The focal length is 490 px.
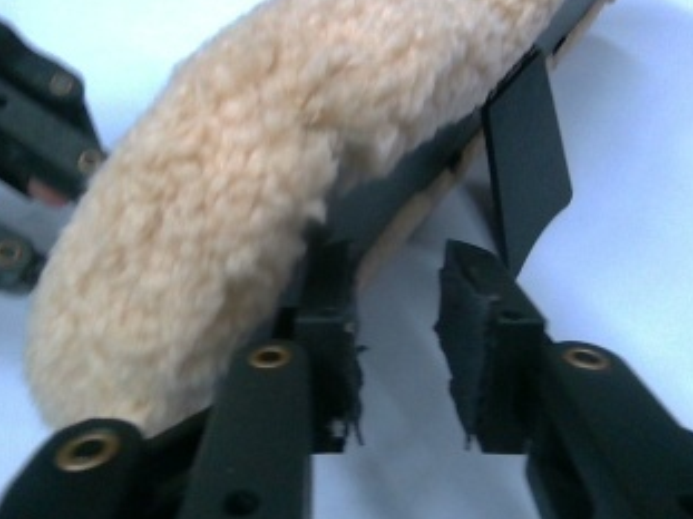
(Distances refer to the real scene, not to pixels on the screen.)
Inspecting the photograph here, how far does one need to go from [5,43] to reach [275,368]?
0.117 meters

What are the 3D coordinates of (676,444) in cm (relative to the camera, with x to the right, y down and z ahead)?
(3.5, 2.0, 5.0)

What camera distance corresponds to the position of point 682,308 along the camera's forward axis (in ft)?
0.566

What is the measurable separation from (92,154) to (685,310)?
0.198 m

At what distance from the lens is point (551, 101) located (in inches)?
6.47

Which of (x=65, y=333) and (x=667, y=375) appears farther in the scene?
(x=667, y=375)

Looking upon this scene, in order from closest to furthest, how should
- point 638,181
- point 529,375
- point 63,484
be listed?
point 63,484 → point 529,375 → point 638,181

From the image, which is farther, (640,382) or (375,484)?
(375,484)

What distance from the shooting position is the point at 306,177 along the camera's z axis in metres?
0.058

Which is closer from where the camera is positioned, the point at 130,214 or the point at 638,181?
the point at 130,214

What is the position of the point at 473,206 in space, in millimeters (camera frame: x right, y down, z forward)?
(53, -22, 202)

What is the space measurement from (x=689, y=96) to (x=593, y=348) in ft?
0.735

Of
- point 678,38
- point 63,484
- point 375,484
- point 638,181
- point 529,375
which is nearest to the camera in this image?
point 63,484

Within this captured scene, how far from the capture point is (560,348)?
0.069 m

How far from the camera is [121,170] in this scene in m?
0.061

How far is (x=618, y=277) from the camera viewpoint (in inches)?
7.11

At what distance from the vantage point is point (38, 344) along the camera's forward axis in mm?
70

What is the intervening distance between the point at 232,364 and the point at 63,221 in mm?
184

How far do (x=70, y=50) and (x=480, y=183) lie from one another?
24.4cm

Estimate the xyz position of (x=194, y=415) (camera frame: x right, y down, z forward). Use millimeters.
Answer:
(-19, 20, 62)

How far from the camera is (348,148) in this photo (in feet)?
0.205

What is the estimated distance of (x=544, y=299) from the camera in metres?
0.178

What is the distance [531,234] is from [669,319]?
56mm
